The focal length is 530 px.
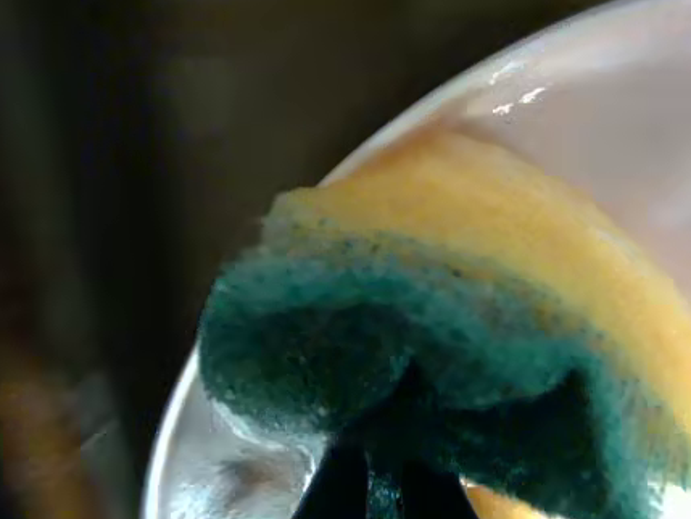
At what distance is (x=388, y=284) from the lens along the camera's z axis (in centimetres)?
8.1

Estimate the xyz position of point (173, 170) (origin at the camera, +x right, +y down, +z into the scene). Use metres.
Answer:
(-0.026, -0.014, 0.082)

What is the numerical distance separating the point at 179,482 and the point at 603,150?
0.102 metres

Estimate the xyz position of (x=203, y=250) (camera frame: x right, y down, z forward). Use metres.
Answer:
(-0.023, -0.001, 0.087)

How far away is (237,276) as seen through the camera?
0.282ft

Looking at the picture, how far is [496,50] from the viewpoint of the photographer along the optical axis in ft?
0.261

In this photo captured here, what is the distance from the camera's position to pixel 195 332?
9.3 centimetres

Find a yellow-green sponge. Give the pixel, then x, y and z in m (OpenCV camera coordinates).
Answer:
(471, 357), at (0.020, 0.016, 0.083)

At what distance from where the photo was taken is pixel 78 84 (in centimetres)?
7.7

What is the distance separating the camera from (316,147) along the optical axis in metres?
0.083

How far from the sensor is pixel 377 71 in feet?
0.259

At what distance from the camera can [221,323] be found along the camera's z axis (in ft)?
0.292

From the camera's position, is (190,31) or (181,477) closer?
(190,31)

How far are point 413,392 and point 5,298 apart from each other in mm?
67

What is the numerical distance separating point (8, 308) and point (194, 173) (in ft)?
0.124

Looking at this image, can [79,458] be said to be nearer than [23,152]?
No
